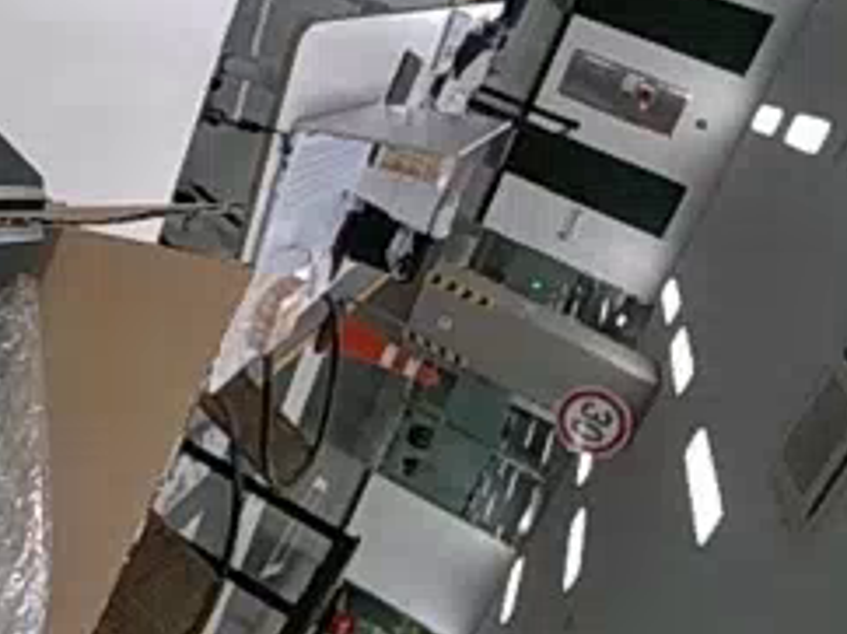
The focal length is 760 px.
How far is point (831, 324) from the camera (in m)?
4.401
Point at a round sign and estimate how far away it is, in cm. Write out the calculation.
Position in the image: (596, 422)
Opposite edges: (558, 423), (631, 423)
Apparent size = 631 - 558 = 73 px
True size: about 44.7 cm
Depth = focal length * true size / apparent size = 760 * 44.7 / 73 = 465.4 cm
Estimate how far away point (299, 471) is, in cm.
213.2
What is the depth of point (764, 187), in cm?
728.4
